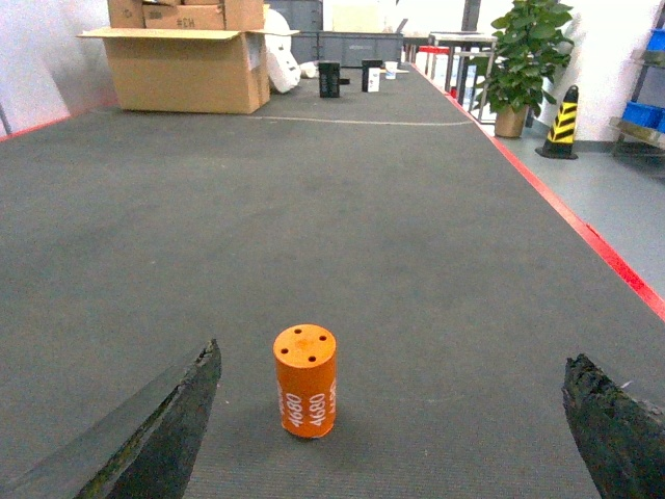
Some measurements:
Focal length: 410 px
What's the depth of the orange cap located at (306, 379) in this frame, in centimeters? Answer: 28.8 centimeters.
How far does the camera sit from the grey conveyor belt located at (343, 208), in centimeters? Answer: 73.4 centimeters.
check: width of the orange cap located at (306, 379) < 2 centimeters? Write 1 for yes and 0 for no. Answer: 0
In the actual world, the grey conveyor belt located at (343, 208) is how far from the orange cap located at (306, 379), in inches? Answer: 18.9 inches.
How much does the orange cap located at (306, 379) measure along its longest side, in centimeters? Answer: 8.9 centimeters.
